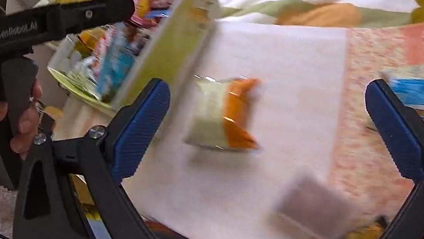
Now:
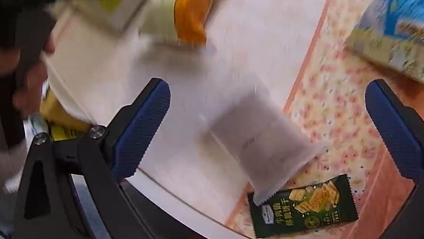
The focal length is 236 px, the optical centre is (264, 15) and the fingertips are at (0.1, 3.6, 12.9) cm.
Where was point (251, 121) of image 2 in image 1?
[312, 199]
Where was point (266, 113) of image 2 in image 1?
[319, 189]
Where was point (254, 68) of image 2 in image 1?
[298, 158]
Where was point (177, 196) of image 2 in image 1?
out of view
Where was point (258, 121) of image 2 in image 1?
[316, 196]
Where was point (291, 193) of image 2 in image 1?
[347, 237]
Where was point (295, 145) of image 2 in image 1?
[344, 205]
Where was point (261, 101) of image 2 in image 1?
[313, 181]
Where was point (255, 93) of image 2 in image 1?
[309, 179]
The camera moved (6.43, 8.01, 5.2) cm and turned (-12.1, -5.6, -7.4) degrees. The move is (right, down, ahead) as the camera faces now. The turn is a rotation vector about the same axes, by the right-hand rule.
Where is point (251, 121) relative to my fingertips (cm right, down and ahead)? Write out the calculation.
In image 1: (312, 199)
Lens distortion: too large to triangulate
Depth by eye ≈ 19.2 cm
Right of the camera ≈ -1.2 cm
Down from the camera ≈ 9.3 cm
From the fingertips = (right, down, depth) - fingertips = (-1.2, 9.3, 19.2) - (0.1, 3.6, 12.9) = (-1.3, 5.7, 6.3) cm
Between the fingers? no
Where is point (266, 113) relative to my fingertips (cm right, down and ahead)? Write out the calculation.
In image 1: (319, 189)
Lens distortion: too large to triangulate
Depth by eye ≈ 19.6 cm
Right of the camera ≈ 0.2 cm
Down from the camera ≈ 8.7 cm
From the fingertips = (right, down, depth) - fingertips = (0.2, 8.7, 19.6) - (0.1, 3.6, 12.9) = (0.1, 5.1, 6.7) cm
Between the fingers? no
